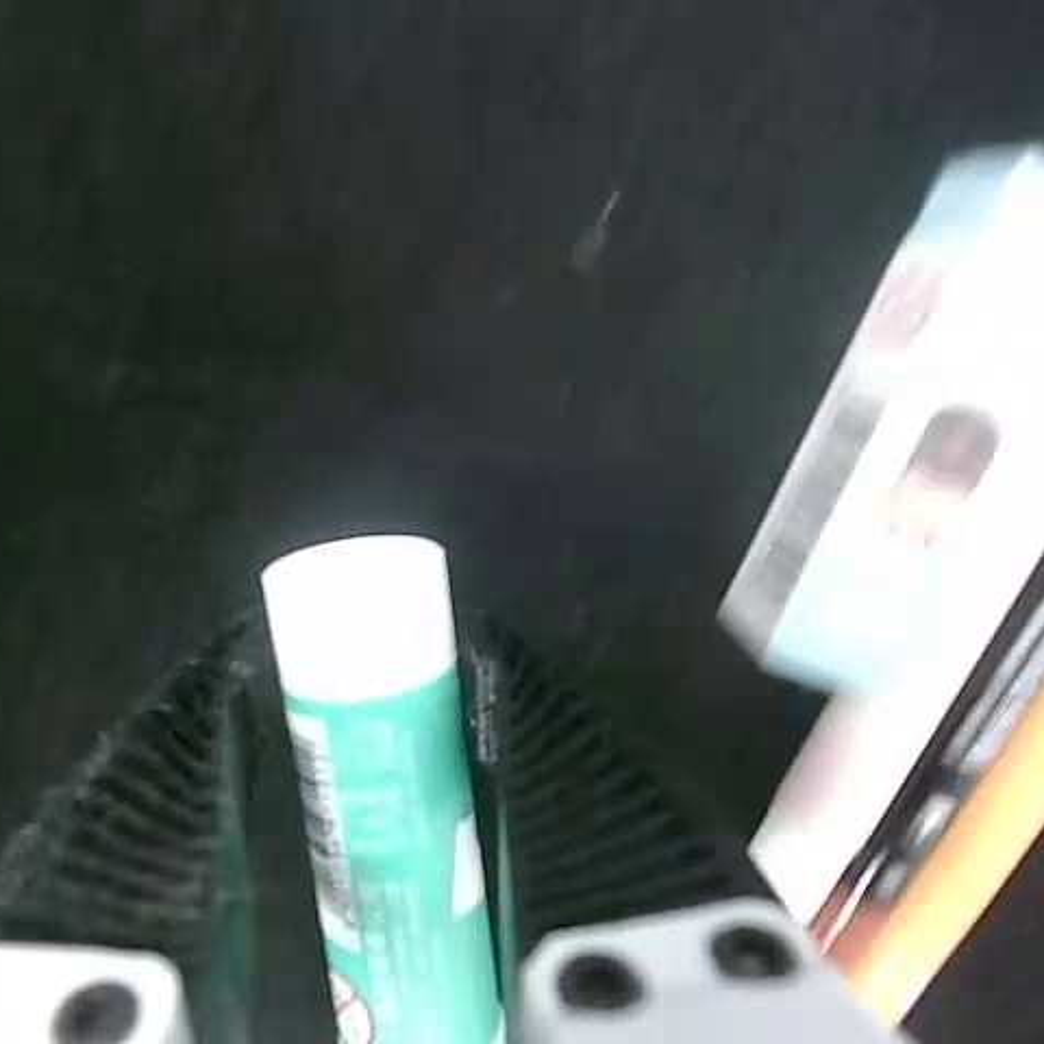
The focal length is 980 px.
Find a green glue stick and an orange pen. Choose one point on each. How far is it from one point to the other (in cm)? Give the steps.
Green glue stick: at (373, 762), depth ≈ 11.6 cm
Orange pen: at (1010, 794), depth ≈ 12.6 cm
Offset in the image plane ≈ 8.1 cm
Depth offset = 12.6 - 11.6 = 1.0 cm
Straight-line distance = sqrt(offset in the image plane^2 + depth offset^2) = sqrt(8.1^2 + 1.0^2) = 8.2 cm
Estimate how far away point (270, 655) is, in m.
0.121
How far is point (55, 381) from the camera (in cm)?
11.8
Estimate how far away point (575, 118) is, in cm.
11.0
